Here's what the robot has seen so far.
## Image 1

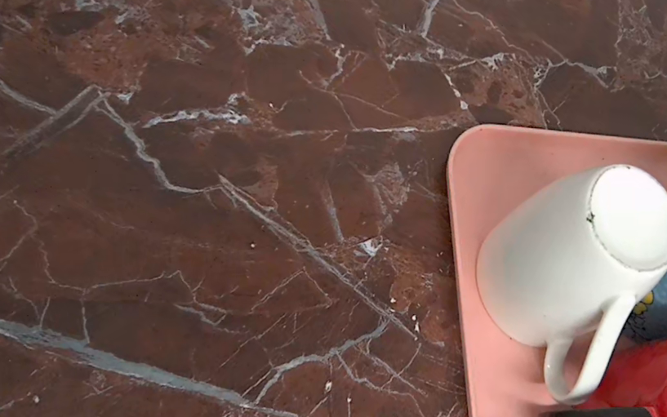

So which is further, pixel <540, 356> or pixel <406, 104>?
Pixel <406, 104>.
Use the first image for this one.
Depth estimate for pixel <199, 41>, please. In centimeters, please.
36.5 centimeters.
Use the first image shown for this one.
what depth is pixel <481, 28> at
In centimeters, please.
40.2 centimeters.
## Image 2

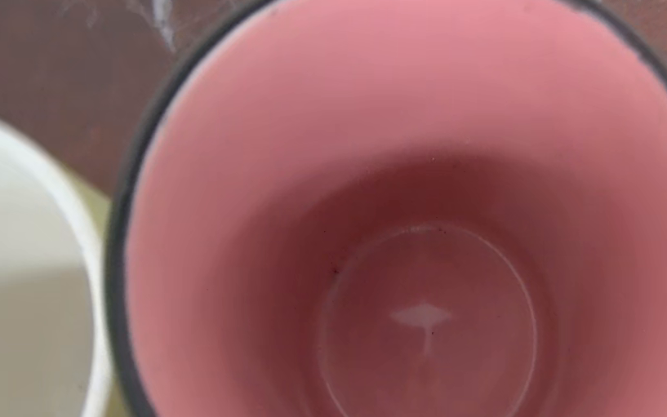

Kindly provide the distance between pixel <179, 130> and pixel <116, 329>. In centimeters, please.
2.7 centimeters.
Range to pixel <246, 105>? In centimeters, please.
9.1 centimeters.
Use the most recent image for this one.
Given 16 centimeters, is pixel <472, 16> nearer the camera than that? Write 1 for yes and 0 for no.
1
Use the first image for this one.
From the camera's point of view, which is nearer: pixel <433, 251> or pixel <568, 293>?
Pixel <568, 293>.
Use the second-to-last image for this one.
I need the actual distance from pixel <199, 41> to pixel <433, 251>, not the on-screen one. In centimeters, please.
18.4 centimeters.
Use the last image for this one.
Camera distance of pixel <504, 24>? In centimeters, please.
8.6 centimeters.
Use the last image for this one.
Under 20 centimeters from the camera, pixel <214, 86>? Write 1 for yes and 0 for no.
1
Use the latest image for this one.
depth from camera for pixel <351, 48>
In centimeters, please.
9.4 centimeters.
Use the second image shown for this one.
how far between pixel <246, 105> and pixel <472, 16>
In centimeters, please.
3.8 centimeters.
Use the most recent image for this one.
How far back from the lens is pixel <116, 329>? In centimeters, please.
7.8 centimeters.
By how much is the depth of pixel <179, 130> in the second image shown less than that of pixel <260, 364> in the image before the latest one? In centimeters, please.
21.3 centimeters.
